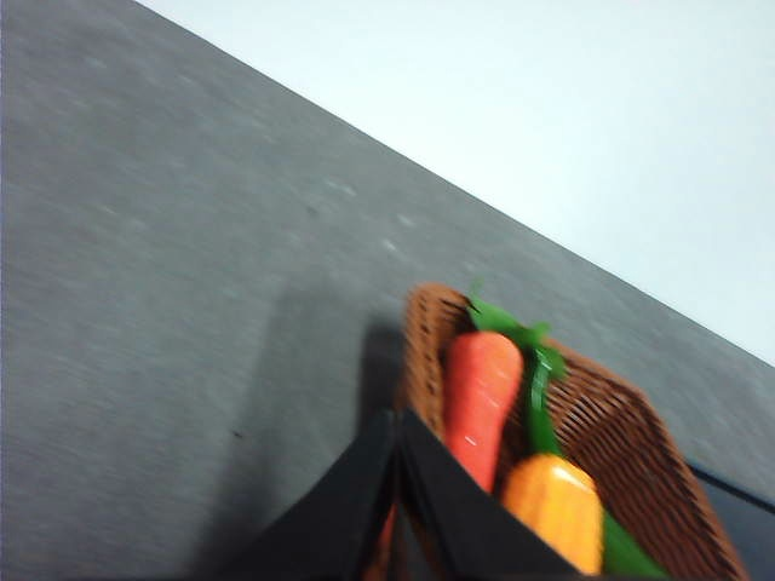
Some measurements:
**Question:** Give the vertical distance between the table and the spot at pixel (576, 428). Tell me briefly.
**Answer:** The spot at pixel (576, 428) is 2.5 centimeters above the table.

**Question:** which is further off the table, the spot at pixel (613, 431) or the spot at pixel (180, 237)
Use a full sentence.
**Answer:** Of the spot at pixel (613, 431) and the spot at pixel (180, 237), the spot at pixel (613, 431) is higher.

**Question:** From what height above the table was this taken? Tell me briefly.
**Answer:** The lens's height over the table is 20.6 centimeters.

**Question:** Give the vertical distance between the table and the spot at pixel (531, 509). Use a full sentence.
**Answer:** Relative to the table, the height of the spot at pixel (531, 509) is 5.1 centimeters.

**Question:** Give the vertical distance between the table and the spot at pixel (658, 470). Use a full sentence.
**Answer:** Measured up from the table, the spot at pixel (658, 470) is at 5.2 centimeters.

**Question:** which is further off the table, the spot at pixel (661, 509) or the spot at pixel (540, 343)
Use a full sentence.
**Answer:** Of the spot at pixel (661, 509) and the spot at pixel (540, 343), the spot at pixel (540, 343) is higher.

